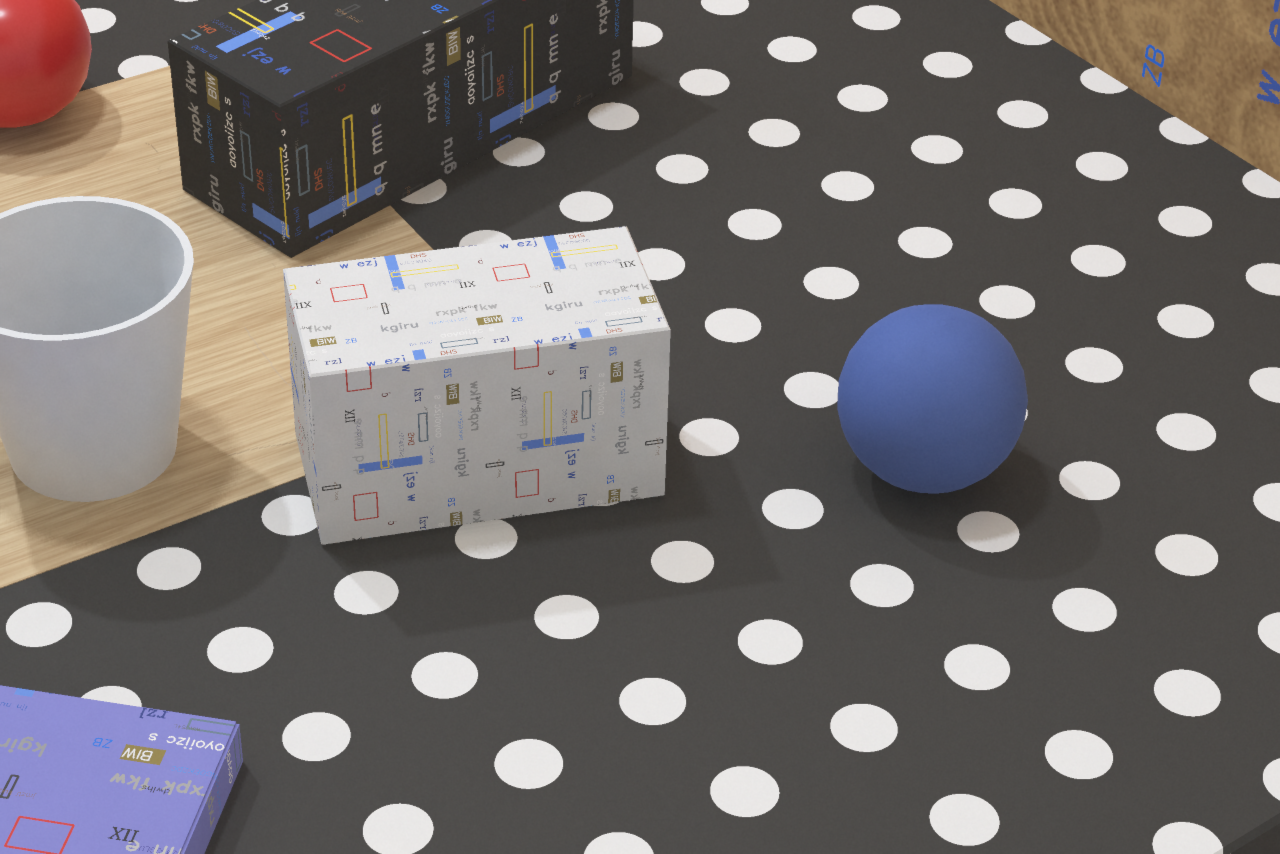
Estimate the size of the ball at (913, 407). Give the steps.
Real size ≈ 6.5 cm
Edge pixels: (848, 440), (1016, 356)
Size in pixels = sqrt((1016 - 848)^2 + (440 - 356)^2) = 188 px
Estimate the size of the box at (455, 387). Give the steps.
Real size ≈ 13.2 cm
Edge pixels: (293, 407), (668, 361)
Size in pixels = sqrt((668 - 293)^2 + (407 - 361)^2) = 378 px
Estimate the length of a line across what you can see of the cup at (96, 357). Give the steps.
Real size ≈ 10.7 cm
Edge pixels: (96, 500), (97, 196)
Size in pixels = sqrt((97 - 96)^2 + (500 - 196)^2) = 304 px
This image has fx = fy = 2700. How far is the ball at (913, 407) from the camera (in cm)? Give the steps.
Depth = focal length * real size / size in pixels = 2700 * 6.5 / 188 = 93.4 cm
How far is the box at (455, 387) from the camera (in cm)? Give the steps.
Depth = focal length * real size / size in pixels = 2700 * 13.2 / 378 = 94.3 cm
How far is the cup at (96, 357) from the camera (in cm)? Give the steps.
Depth = focal length * real size / size in pixels = 2700 * 10.7 / 304 = 95.0 cm
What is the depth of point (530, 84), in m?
1.126
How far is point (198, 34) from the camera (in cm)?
105.9
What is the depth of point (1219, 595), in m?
0.925
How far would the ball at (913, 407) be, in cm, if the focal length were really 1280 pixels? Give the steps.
Depth = focal length * real size / size in pixels = 1280 * 6.5 / 188 = 44.3 cm
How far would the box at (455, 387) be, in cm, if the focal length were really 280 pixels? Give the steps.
Depth = focal length * real size / size in pixels = 280 * 13.2 / 378 = 9.8 cm
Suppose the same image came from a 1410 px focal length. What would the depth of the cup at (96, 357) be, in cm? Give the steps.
Depth = focal length * real size / size in pixels = 1410 * 10.7 / 304 = 49.6 cm
